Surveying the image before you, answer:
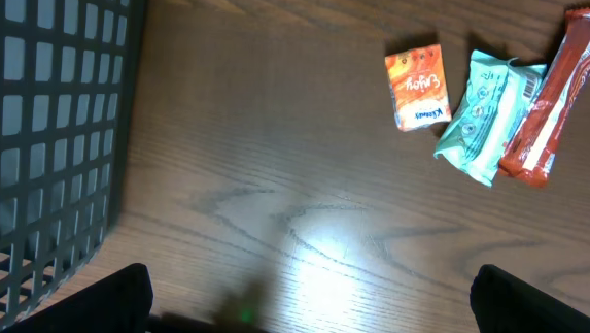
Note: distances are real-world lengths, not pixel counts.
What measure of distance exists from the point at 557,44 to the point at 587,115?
80 mm

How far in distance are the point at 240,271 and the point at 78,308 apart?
0.358 meters

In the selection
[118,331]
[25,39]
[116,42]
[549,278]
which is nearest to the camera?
[118,331]

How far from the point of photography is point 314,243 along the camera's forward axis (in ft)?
1.290

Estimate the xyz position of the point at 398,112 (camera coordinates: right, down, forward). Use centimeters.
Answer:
(10.2, -5.2, 32.3)

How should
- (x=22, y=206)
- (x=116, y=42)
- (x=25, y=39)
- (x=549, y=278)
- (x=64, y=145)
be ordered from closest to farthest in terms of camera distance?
(x=25, y=39), (x=22, y=206), (x=64, y=145), (x=116, y=42), (x=549, y=278)

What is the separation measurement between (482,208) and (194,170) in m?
0.329

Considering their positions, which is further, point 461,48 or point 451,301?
point 451,301

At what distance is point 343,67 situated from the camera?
35.1 cm

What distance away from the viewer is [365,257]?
388 millimetres

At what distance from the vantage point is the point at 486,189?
1.160 feet

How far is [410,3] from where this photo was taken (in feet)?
1.080

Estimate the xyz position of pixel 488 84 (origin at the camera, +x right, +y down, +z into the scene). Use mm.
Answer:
(178, -76, 298)

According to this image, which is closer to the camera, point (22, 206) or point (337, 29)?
point (22, 206)

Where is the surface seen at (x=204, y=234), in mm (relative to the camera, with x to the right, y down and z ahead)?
(-109, 82, 410)

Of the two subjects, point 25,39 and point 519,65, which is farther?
point 519,65

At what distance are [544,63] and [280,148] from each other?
285 mm

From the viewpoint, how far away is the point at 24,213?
0.818 ft

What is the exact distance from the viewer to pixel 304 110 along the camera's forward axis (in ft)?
1.198

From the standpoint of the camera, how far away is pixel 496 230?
1.182 feet

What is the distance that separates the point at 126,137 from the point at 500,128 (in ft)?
1.313

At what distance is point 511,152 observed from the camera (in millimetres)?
325

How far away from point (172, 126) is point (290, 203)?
162mm
